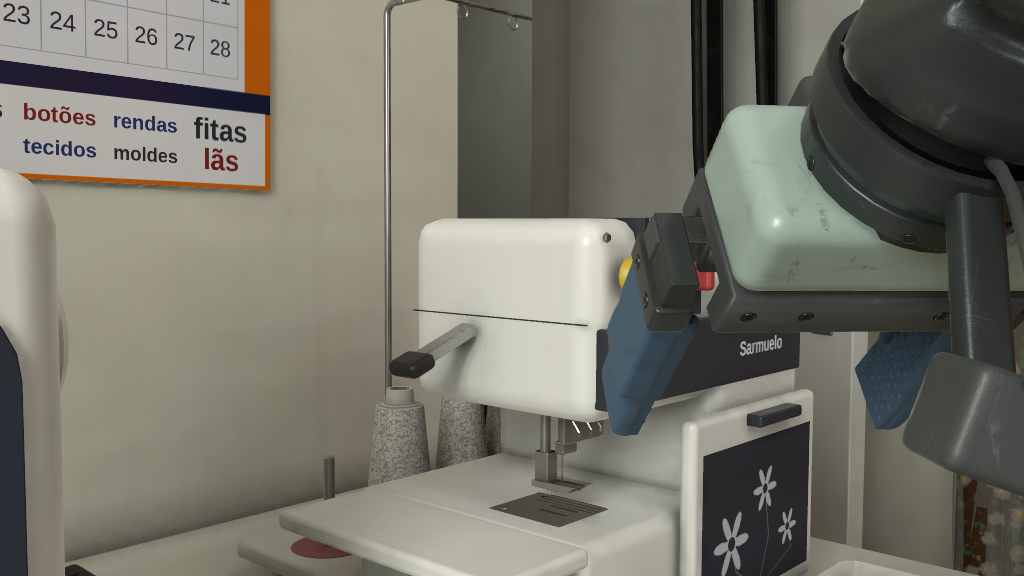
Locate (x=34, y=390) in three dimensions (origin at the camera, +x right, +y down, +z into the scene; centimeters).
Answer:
(-15.1, 3.2, 30.9)

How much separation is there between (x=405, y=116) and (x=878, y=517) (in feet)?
4.141

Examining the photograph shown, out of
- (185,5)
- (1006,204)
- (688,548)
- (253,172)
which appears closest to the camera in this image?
(1006,204)

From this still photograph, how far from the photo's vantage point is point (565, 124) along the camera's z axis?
2101 millimetres

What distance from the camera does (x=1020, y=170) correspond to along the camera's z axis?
23.3cm

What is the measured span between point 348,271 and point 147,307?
22.6 centimetres

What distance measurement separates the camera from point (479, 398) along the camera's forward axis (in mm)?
615

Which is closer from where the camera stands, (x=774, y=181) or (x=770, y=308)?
(x=774, y=181)

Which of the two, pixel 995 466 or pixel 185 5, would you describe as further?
pixel 185 5

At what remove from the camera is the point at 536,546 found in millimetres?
549

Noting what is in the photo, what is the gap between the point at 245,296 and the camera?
93.6cm

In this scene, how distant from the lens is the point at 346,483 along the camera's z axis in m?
1.039

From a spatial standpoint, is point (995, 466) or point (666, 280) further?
point (666, 280)

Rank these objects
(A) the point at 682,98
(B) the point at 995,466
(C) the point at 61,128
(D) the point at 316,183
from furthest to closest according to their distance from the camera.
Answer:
(A) the point at 682,98, (D) the point at 316,183, (C) the point at 61,128, (B) the point at 995,466

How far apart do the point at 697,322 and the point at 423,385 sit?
36.8 cm

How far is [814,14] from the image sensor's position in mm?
1463

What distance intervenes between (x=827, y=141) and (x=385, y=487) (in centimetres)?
48.4

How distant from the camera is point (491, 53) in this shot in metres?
3.388

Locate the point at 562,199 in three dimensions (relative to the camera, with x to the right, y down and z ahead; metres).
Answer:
(0.110, -0.192, 2.116)

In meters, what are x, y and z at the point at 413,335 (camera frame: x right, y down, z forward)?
(-0.111, 0.054, 1.100)

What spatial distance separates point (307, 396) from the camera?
3.267 ft

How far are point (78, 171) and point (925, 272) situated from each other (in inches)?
28.39

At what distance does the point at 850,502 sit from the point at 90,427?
107.2 centimetres
